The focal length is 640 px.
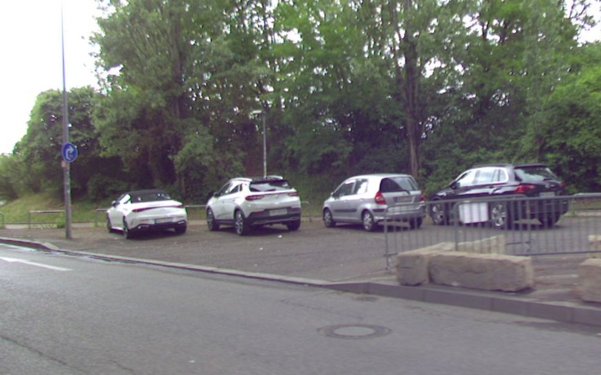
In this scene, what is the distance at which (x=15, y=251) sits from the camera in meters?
20.1

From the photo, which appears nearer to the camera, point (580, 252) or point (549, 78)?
point (580, 252)

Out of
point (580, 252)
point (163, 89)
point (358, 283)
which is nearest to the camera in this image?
point (358, 283)

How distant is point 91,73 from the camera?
99.8 feet

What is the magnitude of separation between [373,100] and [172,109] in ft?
34.0

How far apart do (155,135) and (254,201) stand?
584 inches

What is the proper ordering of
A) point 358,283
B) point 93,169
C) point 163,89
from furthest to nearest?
point 93,169, point 163,89, point 358,283

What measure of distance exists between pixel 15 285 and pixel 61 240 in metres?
10.1

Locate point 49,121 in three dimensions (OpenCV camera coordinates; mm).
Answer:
(-12025, -3117, 32020)

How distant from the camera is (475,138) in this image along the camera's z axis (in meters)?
27.9

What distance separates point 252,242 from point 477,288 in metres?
9.32

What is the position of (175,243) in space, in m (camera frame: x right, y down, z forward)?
(-3.61, 1.57, 18.99)

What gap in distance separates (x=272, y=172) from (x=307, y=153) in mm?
4770

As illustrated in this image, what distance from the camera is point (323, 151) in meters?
25.7

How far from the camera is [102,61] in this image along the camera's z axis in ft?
91.8

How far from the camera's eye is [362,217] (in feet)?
56.7

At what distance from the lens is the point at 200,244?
18020 mm

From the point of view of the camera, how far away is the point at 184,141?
29920 millimetres

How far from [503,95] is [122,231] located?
17538 millimetres

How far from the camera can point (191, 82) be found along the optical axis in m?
29.6

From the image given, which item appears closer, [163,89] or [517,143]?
[517,143]

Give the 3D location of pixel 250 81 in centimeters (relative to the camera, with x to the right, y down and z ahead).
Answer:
(-227, -480, 3001)

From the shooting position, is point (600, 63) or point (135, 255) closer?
point (135, 255)
